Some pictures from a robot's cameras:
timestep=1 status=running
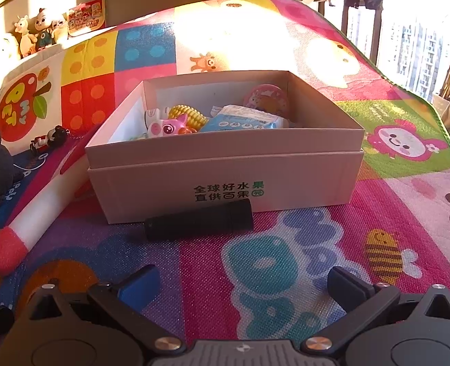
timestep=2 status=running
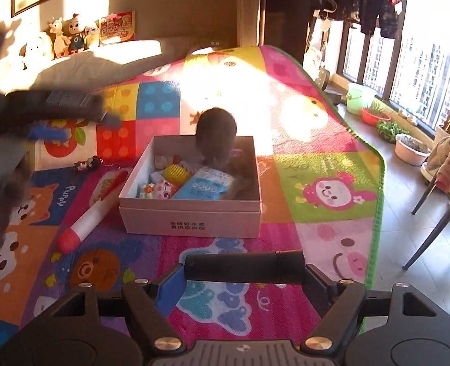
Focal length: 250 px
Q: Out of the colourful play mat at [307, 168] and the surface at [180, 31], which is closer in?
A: The colourful play mat at [307, 168].
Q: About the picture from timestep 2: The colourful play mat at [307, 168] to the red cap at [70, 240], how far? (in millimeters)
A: 451 mm.
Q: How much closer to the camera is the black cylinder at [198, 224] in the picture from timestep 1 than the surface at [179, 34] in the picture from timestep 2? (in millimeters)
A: 1229 mm.
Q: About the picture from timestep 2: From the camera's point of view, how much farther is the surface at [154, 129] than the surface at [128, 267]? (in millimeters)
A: 224 mm.
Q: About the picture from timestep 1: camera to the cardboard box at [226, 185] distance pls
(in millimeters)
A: 175 mm.
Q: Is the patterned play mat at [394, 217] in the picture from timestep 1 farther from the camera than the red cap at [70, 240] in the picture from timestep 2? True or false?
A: False.
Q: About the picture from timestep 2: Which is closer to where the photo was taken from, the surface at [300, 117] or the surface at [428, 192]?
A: The surface at [300, 117].
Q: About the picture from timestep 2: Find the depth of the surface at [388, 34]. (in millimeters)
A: 1410 mm.
